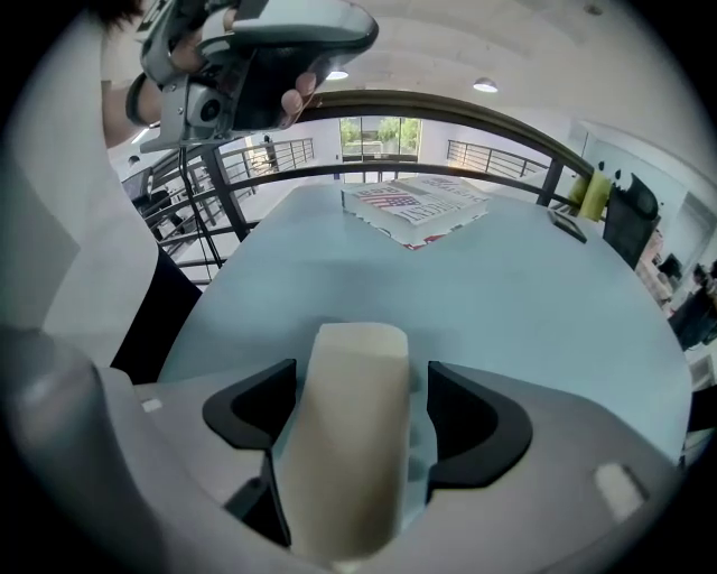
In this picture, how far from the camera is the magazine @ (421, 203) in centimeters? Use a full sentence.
The image puts the magazine @ (421, 203) at a depth of 21.9 centimetres.

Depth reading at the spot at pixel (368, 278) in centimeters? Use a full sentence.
The spot at pixel (368, 278) appears at a camera distance of 16.9 centimetres.

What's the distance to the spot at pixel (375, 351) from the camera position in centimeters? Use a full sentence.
The scene depth at the spot at pixel (375, 351) is 8.0 centimetres.

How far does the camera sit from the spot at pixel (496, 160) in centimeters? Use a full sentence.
The distance from the camera to the spot at pixel (496, 160) is 323.8 centimetres.

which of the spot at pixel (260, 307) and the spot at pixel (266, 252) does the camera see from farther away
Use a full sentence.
As for the spot at pixel (260, 307) and the spot at pixel (266, 252), the farther away is the spot at pixel (266, 252).

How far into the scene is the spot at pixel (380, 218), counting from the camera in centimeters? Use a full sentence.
From the viewpoint of this photo, the spot at pixel (380, 218) is 22.2 centimetres away.

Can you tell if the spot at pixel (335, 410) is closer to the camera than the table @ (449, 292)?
Yes

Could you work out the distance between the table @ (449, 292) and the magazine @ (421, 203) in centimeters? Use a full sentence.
The distance from the table @ (449, 292) to the magazine @ (421, 203) is 13.8 centimetres.

